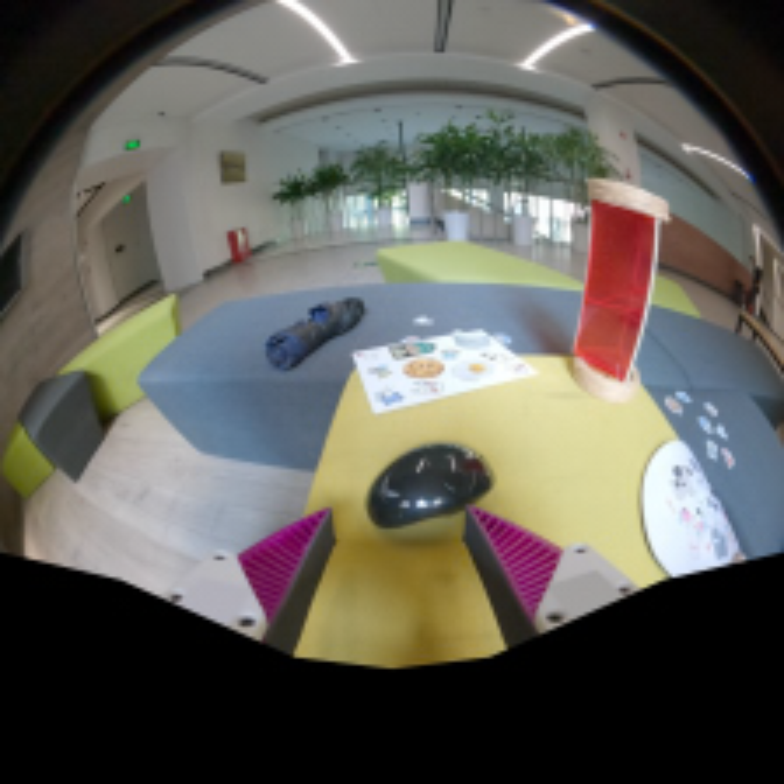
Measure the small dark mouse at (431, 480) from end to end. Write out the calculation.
Real size: about 9.1 cm
Edge pixels: (368, 499), (483, 466)
Size in pixels = sqrt((483 - 368)^2 + (499 - 466)^2) = 120 px
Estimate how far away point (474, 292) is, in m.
0.739
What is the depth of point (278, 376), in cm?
52.2
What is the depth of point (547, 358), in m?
0.383
